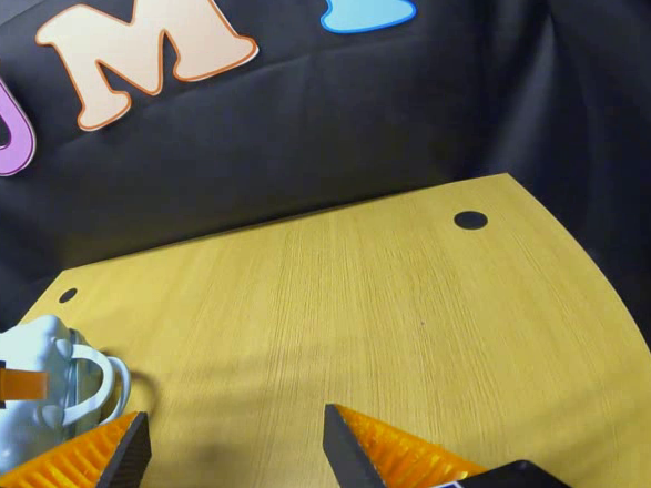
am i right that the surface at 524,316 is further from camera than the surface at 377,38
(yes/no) No.
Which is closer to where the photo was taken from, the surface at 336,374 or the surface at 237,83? The surface at 336,374.
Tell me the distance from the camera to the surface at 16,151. 20.8 inches.
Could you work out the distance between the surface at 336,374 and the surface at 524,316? 9.8 inches.
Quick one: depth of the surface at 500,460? 9.7 inches.
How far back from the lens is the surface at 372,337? 16.7 inches.
